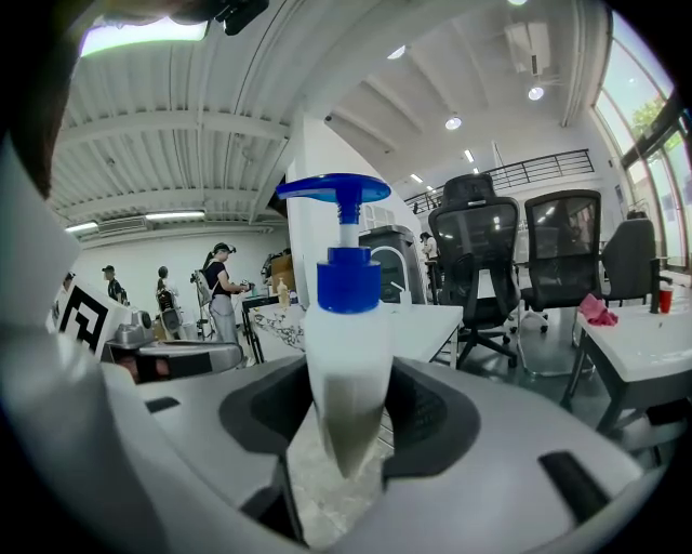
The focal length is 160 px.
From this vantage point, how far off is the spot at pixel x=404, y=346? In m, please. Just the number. 0.448
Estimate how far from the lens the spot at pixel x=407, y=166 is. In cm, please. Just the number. 528.7
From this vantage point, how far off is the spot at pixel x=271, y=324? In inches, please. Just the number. 49.0
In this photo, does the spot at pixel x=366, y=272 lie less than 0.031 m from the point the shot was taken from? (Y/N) N
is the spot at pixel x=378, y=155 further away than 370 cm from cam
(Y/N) Y
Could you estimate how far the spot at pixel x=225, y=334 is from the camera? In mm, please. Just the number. 1615
